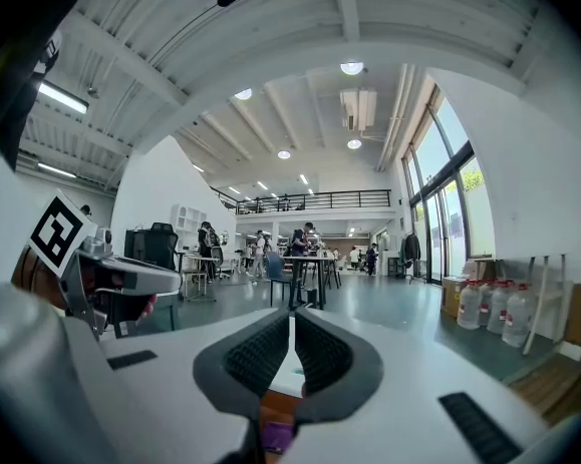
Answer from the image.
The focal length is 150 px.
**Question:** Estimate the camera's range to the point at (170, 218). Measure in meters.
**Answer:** Around 3.102 m.

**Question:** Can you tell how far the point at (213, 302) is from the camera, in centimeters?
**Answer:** Its depth is about 203.2 cm.

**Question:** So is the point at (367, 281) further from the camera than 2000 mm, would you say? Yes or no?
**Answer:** yes

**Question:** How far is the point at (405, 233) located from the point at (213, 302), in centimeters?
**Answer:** The distance is about 557.9 cm.

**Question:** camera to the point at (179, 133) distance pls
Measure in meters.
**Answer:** Estimated at 5.327 m.

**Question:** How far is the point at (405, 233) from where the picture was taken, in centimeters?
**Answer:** About 426.6 cm from the camera.

